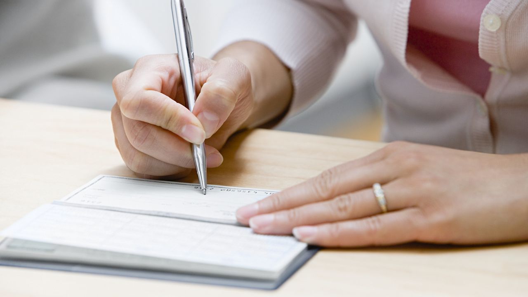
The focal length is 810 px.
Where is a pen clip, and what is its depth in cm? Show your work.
Location: (188, 34)
Edge pixels: (184, 4), (193, 60)
Apparent size = sqrt((193 - 184)**2 + (60 - 4)**2) = 57 px
Actual size ~ 3.3 cm
Distance from the camera = focal length * actual size / apparent size = 810 * 3.3 / 57 = 46.9 cm
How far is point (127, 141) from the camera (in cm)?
46.5
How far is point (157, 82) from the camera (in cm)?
45.0
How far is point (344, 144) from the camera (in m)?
0.513
